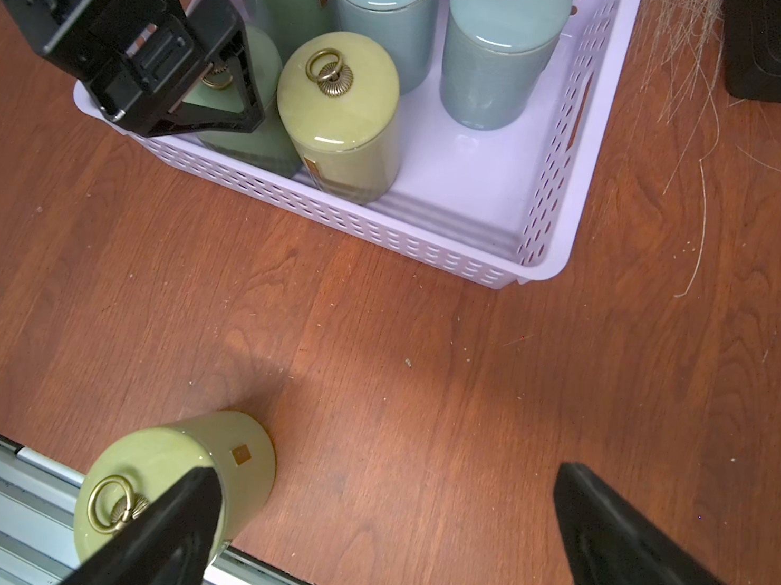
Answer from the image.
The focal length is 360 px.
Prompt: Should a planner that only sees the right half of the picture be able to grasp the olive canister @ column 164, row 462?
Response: No.

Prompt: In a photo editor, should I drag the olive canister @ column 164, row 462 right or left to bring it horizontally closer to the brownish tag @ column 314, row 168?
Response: Right.

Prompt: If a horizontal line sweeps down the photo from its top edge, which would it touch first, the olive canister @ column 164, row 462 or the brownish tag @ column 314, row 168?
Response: The brownish tag.

